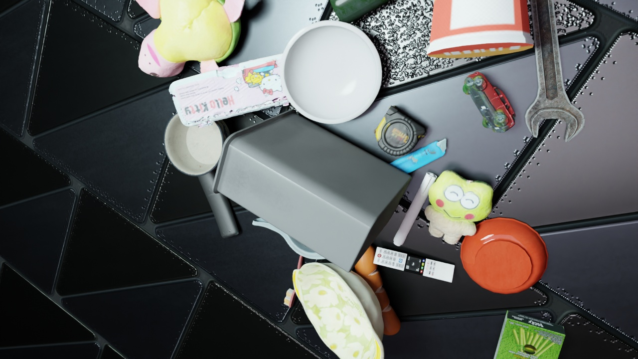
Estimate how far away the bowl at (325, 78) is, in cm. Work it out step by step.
Endpoints: (331, 20), (331, 124)
True size ~ 15.5 cm
Apparent size = 124 - 20 = 104 px
Focal length ~ 460 px
Distance from the camera = focal length * true size / apparent size = 460 * 15.5 / 104 = 68.6 cm
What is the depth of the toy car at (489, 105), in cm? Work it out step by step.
Endpoints: (472, 73), (506, 130)
True size ~ 9.1 cm
Apparent size = sqrt((506 - 472)**2 + (130 - 73)**2) = 66 px
Distance from the camera = focal length * true size / apparent size = 460 * 9.1 / 66 = 63.4 cm
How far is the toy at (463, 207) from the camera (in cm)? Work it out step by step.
Endpoints: (452, 170), (452, 244)
True size ~ 10.9 cm
Apparent size = 244 - 170 = 74 px
Distance from the camera = focal length * true size / apparent size = 460 * 10.9 / 74 = 67.8 cm
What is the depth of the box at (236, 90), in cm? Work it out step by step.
Endpoints: (174, 105), (281, 79)
True size ~ 17.4 cm
Apparent size = sqrt((281 - 174)**2 + (105 - 79)**2) = 110 px
Distance from the camera = focal length * true size / apparent size = 460 * 17.4 / 110 = 72.8 cm
